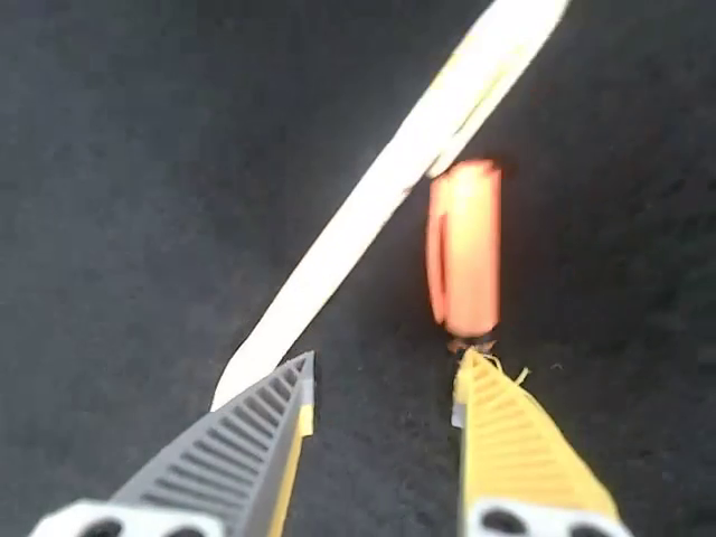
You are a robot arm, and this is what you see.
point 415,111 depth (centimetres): 11.8
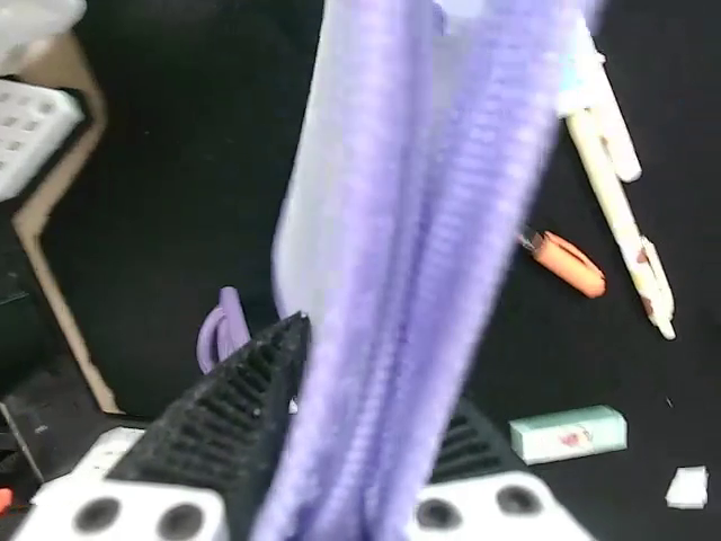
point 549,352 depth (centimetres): 28.2
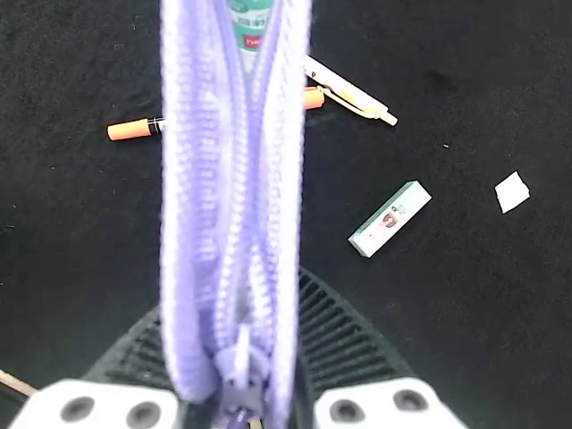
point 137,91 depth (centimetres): 26.9
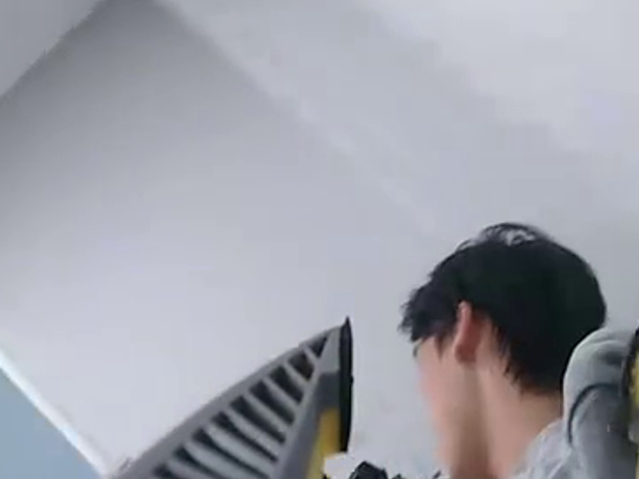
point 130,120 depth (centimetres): 138.5
